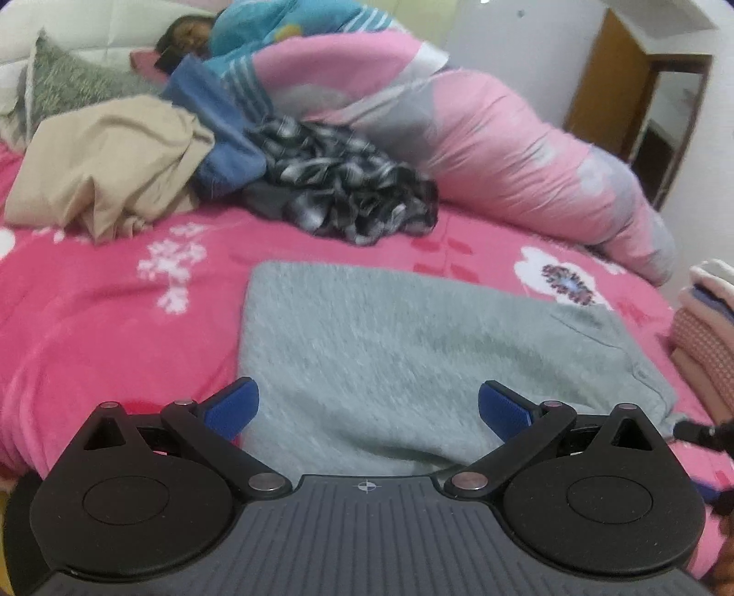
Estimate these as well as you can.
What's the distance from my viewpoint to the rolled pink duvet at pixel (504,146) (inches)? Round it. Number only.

23

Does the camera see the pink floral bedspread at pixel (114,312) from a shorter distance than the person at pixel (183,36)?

Yep

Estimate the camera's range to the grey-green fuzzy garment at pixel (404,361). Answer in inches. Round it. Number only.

10

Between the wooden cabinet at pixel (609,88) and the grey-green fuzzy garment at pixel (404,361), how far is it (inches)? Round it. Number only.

104

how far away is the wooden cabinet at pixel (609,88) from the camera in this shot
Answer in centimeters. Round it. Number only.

160

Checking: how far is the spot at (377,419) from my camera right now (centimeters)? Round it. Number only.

19

